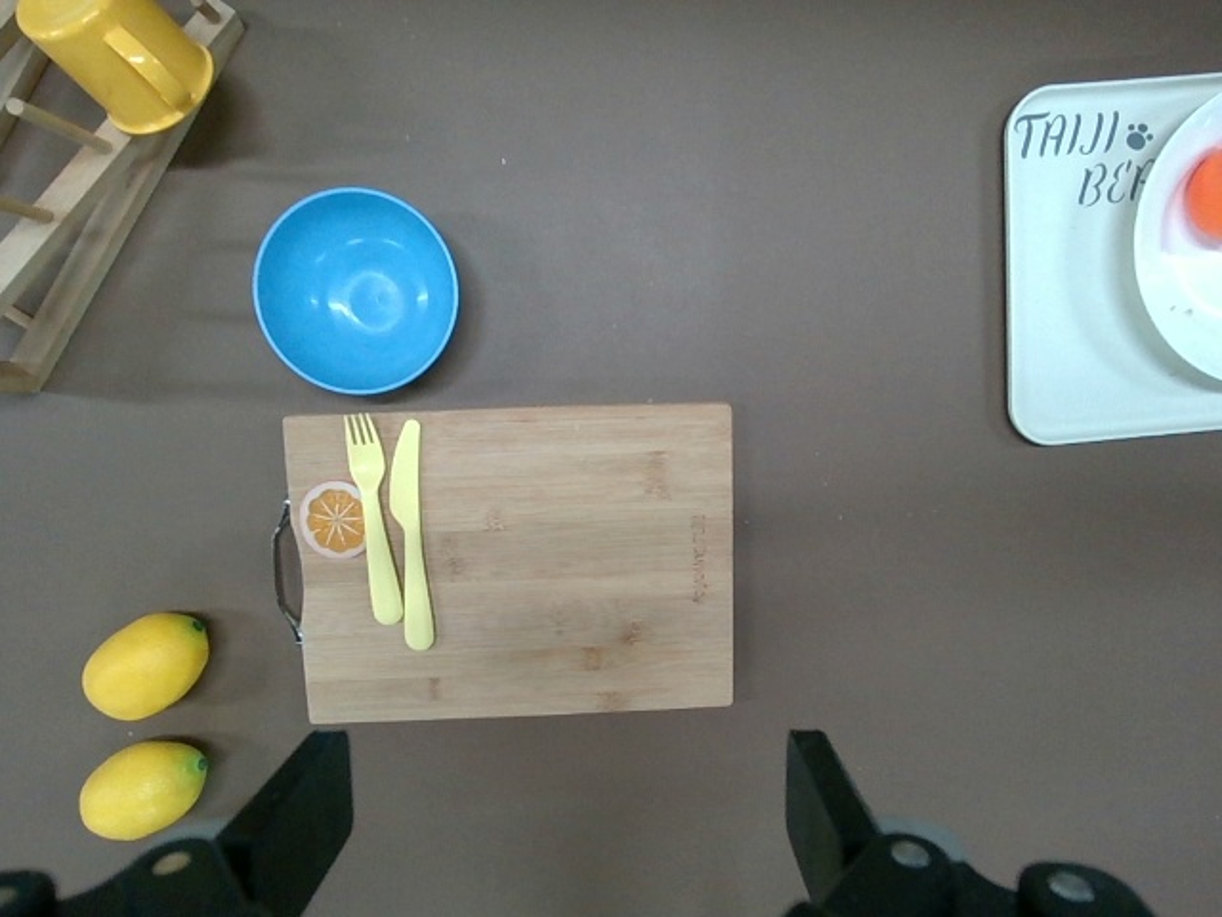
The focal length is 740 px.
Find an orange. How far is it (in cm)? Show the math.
Position in the image: (333, 516)
Endpoints: (332, 482), (332, 556)
Apparent size = 556 - 482 = 74 px
Physical size: about 5.5 cm
Depth = focal length * physical size / apparent size = 740 * 5.5 / 74 = 55.0 cm
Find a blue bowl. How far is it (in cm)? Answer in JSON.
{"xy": [354, 272], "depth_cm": 52.2}
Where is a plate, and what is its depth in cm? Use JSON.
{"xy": [1177, 262], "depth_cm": 56.0}
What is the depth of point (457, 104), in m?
0.53
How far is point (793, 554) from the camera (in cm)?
57.8
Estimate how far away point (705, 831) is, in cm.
60.2
